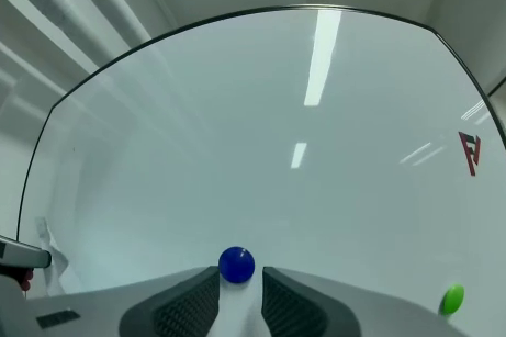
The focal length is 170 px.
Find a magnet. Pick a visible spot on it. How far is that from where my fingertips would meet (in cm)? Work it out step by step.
Where the fingertips would meet: pixel (229, 260), depth ~ 10.7 cm
Magnet: pixel (237, 264), depth ~ 12.0 cm
Forward = object depth - fingertip depth = 12.0 - 10.7 = 1.3 cm
Right of the fingertips ~ 0.5 cm
Down from the fingertips ~ 1.0 cm
Total distance = sqrt(forward**2 + right**2 + down**2) = sqrt(1.3**2 + 0.5**2 + 1.0**2) = 1.7 cm
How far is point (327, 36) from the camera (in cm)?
18.2
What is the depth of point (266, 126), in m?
0.158
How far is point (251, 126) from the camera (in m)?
0.161
